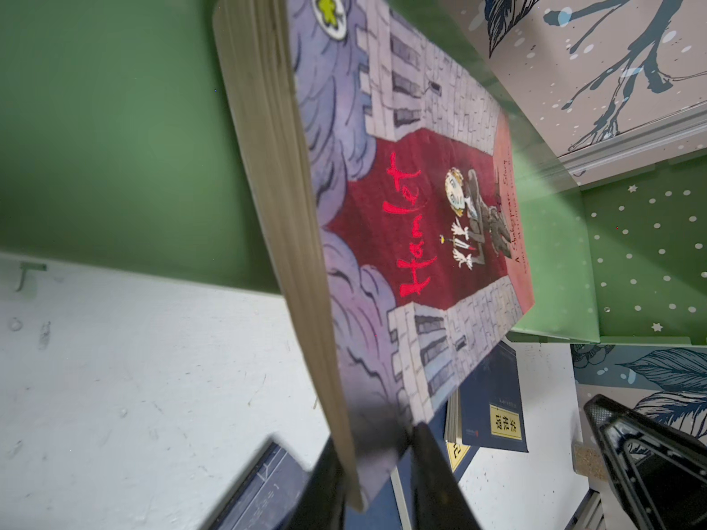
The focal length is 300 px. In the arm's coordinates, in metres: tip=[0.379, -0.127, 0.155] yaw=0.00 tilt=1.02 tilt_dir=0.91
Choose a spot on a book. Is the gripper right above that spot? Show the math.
Book: pixel (416, 210)
Spot straight below the gripper: (379, 436)
Offset right in the image ≈ 0.016 m
Offset up in the image ≈ 0.076 m
Image right, in the arm's axes = (cos(yaw), sin(yaw)) = (cos(0.00), sin(0.00)) = (1.000, 0.000)
Image up, in the arm's axes = (-sin(yaw), cos(yaw)) = (0.000, 1.000)
Move = offset right × image right + offset up × image up = 0.016 × (1.000, 0.000) + 0.076 × (0.000, 1.000) = (0.016, 0.076) m
Goal = tip + move = (0.379, -0.127) + (0.016, 0.076) = (0.395, -0.051) m
Distance to move = √(0.016² + 0.076²) = 0.078 m
Lined up (within 0.02 m)? 0.078 ≥ 0.02, so no
